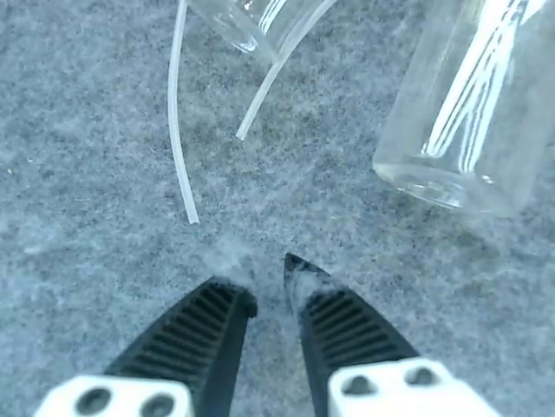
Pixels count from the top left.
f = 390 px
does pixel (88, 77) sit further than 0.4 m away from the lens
No.

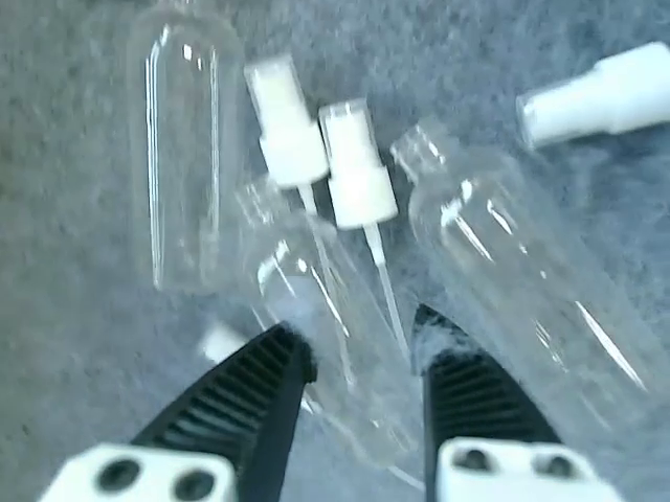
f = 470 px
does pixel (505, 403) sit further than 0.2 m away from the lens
No.

